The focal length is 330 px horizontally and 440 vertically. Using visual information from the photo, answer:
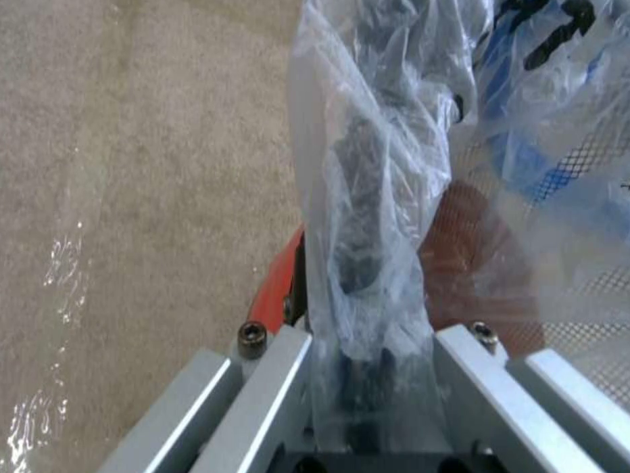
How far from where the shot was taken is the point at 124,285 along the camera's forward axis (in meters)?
0.410

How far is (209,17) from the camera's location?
2.156ft

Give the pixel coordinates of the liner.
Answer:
[367, 216]

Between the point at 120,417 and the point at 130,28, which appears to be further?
the point at 130,28

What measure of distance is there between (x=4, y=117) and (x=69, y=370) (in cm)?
26.6

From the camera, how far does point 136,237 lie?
17.29 inches

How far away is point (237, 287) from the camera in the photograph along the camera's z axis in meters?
0.480

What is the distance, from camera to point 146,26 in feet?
1.895

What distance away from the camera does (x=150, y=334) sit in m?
0.403

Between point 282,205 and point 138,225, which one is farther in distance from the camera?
point 282,205

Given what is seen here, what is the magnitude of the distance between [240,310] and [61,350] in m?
0.207

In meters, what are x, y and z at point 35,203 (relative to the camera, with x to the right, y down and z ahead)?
(-0.341, -0.030, 0.397)

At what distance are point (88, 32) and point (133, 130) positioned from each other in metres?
0.153

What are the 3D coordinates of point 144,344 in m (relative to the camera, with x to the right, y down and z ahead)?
(-0.206, 0.098, 0.397)

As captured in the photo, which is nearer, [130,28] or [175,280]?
[175,280]

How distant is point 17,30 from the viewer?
1.528ft

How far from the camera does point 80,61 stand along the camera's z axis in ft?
1.621

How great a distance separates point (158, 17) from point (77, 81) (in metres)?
0.186
